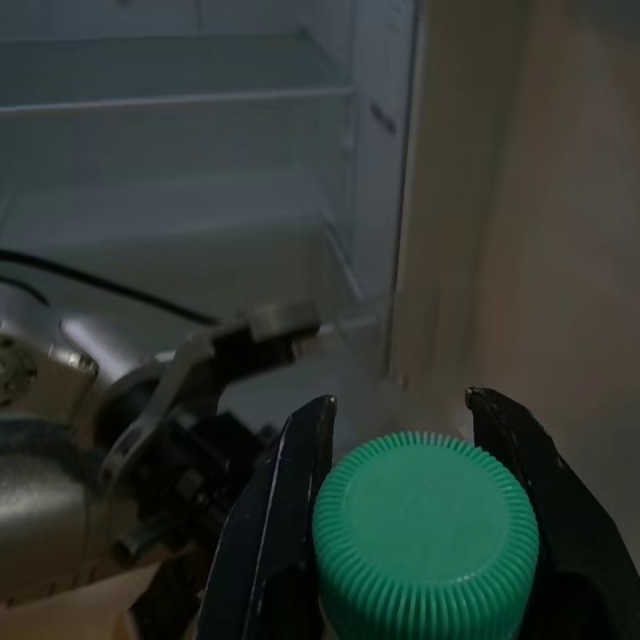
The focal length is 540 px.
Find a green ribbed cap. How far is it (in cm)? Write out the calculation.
Location: (427, 530)
Edge pixels: (313, 535), (536, 535)
Span in pixels = 536 - 313 = 223 px
True span ~ 2.8 cm
Distance = focal length * true span / span in pixels = 540 * 2.8 / 223 = 6.8 cm
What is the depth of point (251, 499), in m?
0.08
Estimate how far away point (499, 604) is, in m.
0.06
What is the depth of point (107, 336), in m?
0.27
